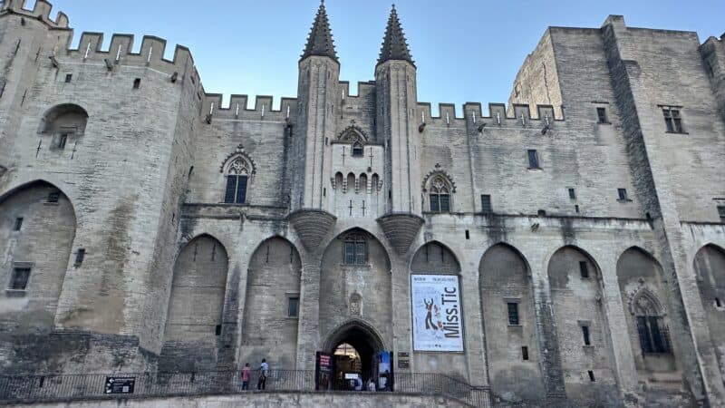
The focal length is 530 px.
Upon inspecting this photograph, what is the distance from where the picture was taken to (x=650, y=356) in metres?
21.4

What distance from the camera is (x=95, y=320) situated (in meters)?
17.2

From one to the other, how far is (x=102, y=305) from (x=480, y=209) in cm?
1580

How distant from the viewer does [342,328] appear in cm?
2088

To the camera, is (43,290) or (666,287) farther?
(666,287)

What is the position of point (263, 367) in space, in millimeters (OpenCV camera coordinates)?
(-3352, 5526, 17859)

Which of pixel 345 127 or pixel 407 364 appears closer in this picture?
pixel 407 364

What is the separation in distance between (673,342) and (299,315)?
1525cm

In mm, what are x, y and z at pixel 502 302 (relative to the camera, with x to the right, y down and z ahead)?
(5802, 4075, 21906)

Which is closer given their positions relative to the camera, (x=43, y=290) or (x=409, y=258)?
(x=43, y=290)

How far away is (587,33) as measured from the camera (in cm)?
2931

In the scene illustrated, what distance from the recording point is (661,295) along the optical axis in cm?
2242

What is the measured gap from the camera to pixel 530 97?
31.9 meters

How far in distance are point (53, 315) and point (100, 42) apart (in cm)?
1148

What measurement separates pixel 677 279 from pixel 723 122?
10.1 metres

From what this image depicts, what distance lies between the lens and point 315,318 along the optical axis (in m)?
20.1

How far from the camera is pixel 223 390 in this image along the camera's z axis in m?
17.3

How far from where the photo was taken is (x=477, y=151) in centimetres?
2527

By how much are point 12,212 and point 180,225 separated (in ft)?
19.4

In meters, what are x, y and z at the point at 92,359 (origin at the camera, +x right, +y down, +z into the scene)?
(-8.46, 4.88, 16.59)

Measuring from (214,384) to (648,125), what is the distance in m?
22.4
